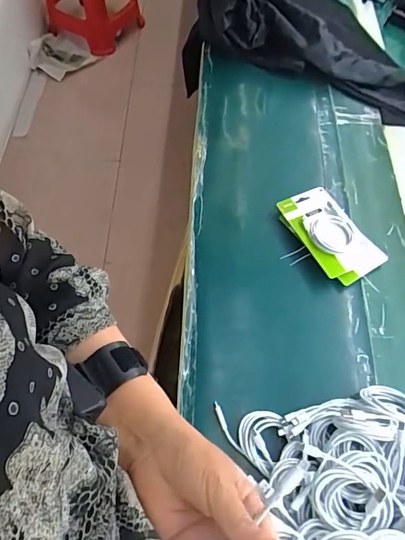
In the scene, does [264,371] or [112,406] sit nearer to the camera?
[112,406]

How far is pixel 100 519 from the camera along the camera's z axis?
270mm

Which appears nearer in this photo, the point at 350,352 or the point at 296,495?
the point at 296,495

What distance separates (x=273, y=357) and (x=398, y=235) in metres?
0.34

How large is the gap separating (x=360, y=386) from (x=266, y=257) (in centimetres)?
26.1

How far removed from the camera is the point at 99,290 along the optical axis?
1.228 ft

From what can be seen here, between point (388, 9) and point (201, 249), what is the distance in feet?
2.83

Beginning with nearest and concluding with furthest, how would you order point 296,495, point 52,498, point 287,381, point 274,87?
point 52,498 < point 296,495 < point 287,381 < point 274,87

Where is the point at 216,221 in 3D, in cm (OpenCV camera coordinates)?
(2.7, -9.1, 79.0)

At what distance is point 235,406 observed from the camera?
60.6cm

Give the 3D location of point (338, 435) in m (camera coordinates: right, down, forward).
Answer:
(0.176, 0.213, 0.540)

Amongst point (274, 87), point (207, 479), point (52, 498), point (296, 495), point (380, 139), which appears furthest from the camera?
point (274, 87)

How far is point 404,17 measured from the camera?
103.4cm

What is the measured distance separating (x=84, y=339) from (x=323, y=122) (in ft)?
2.47

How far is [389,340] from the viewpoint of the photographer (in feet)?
2.19

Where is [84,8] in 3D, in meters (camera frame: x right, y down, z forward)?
(-0.571, -1.270, 2.028)

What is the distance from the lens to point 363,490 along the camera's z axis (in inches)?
20.21

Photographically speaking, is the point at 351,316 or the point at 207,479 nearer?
the point at 207,479

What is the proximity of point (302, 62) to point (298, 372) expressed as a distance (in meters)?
0.70

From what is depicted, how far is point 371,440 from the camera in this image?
0.54m

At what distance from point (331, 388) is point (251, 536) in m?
0.38

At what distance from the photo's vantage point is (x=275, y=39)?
92.0 cm

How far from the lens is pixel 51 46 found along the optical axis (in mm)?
2030
